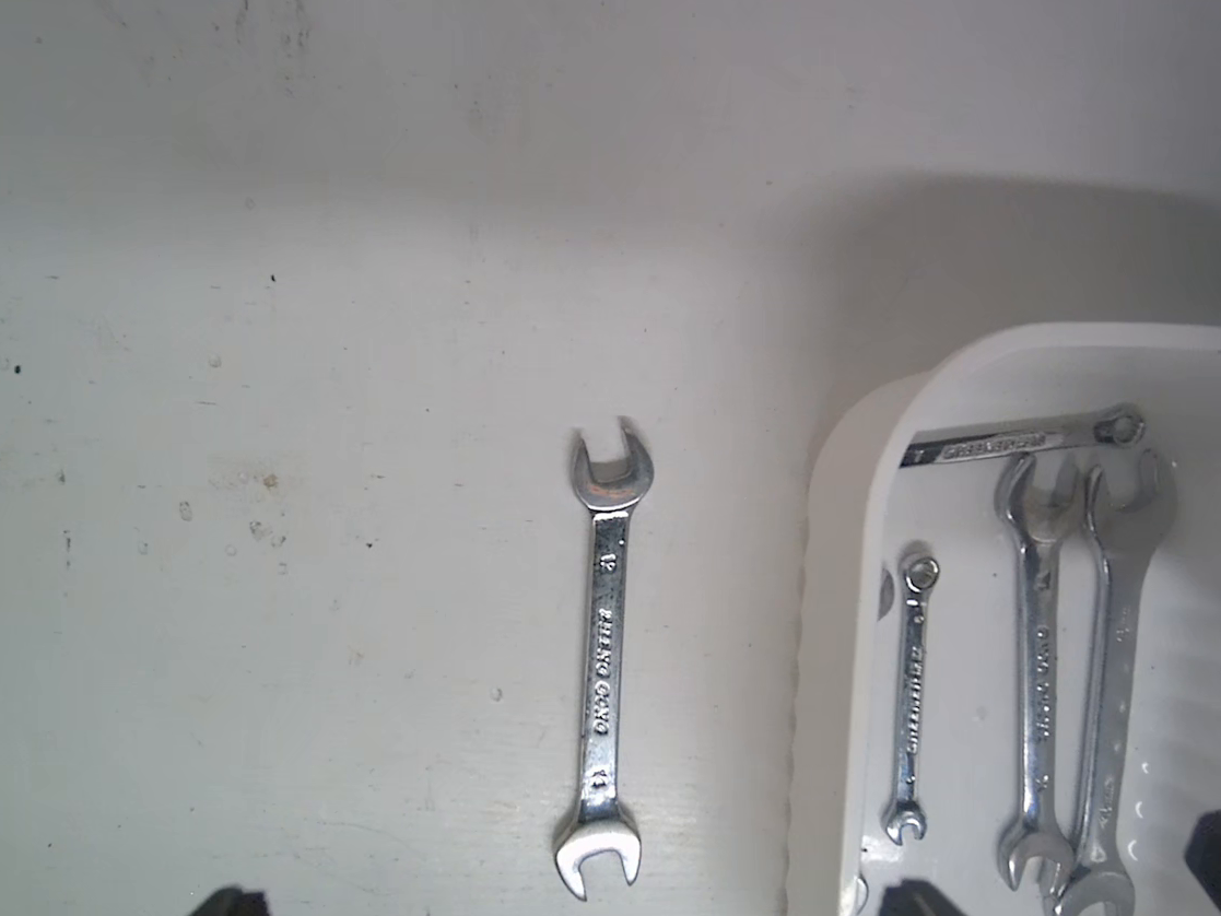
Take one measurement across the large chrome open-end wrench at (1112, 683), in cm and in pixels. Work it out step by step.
Real size ≈ 14.4 cm
Edge pixels: (1091, 907), (1130, 502)
Apparent size = √((1130 − 1091)² + (907 − 502)²) = 407 px
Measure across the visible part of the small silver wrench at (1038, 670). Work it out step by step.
Real size ≈ 12.9 cm
Edge pixels: (1038, 491), (1038, 859)
Apparent size = 859 − 491 = 368 px
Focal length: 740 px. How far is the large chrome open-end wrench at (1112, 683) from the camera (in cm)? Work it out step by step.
Depth = focal length × real size / apparent size = 740 × 14.4 / 407 = 26.2 cm
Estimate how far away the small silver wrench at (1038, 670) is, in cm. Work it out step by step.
Depth = focal length × real size / apparent size = 740 × 12.9 / 368 = 25.9 cm
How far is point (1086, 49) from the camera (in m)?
0.245
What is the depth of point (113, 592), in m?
0.232
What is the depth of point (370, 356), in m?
0.232
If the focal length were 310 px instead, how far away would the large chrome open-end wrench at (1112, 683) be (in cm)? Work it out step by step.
Depth = focal length × real size / apparent size = 310 × 14.4 / 407 = 11.0 cm
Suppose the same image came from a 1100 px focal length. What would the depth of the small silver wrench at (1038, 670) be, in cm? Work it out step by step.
Depth = focal length × real size / apparent size = 1100 × 12.9 / 368 = 38.6 cm
